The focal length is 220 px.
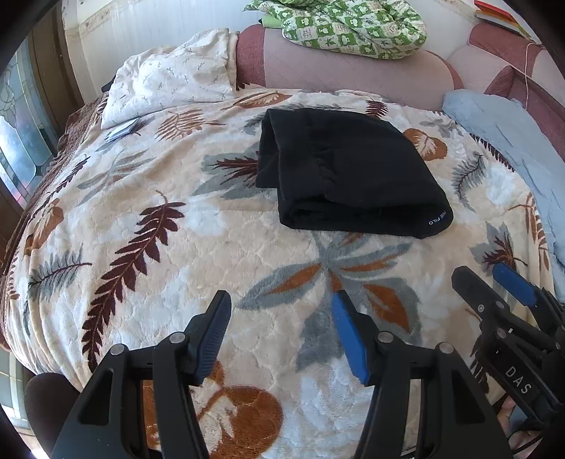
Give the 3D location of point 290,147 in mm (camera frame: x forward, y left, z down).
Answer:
(195, -9, -86)

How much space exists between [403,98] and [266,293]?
669 millimetres

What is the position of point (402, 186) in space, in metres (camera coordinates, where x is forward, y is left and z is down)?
(0.166, -0.107, -0.045)

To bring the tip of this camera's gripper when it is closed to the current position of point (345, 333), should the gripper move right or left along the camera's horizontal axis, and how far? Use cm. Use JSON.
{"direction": "right", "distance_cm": 2.9}

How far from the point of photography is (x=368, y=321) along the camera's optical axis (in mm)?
86

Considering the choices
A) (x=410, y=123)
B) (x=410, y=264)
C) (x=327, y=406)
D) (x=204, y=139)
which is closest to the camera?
(x=327, y=406)

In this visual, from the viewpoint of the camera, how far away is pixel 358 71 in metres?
0.439

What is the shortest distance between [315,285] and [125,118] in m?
0.588

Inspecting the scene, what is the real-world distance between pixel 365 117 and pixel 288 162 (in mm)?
139

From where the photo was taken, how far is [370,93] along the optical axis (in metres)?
0.482

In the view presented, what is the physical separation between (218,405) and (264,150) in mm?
251

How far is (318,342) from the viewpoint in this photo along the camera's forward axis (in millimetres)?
148

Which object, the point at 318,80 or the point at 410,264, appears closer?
the point at 410,264

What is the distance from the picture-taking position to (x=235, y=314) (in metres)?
0.160

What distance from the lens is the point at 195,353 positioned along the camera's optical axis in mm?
67

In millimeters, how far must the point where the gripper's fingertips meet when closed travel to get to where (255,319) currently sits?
44

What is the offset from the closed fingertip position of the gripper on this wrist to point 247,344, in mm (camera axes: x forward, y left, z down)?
(16, 25, 45)

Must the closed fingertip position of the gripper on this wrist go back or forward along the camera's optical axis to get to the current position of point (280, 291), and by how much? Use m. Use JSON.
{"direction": "forward", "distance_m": 0.041}

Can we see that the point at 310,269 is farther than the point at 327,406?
Yes

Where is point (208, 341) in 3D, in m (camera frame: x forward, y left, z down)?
(0.076, 0.029, 0.042)

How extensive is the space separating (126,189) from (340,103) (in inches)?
18.08

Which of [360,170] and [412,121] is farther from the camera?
[412,121]

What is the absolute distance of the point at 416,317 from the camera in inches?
6.00

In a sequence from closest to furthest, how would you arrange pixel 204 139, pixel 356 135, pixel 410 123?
1. pixel 356 135
2. pixel 204 139
3. pixel 410 123

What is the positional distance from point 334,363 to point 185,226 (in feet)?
0.613

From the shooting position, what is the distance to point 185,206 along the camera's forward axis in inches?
8.84

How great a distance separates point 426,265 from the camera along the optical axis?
18.1 cm
